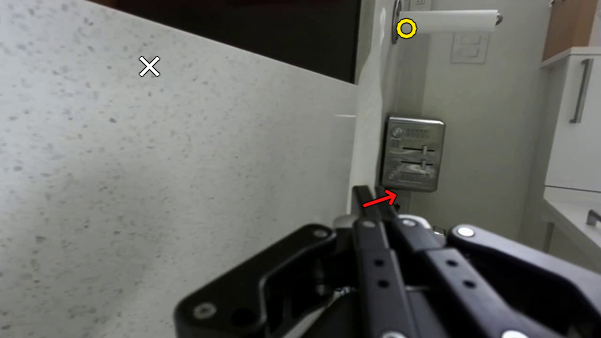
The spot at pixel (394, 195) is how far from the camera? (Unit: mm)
1460 mm.
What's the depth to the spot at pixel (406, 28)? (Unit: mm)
1101 mm.
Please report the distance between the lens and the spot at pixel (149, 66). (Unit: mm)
213 mm.
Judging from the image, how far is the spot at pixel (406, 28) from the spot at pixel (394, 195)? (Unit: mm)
670 mm.
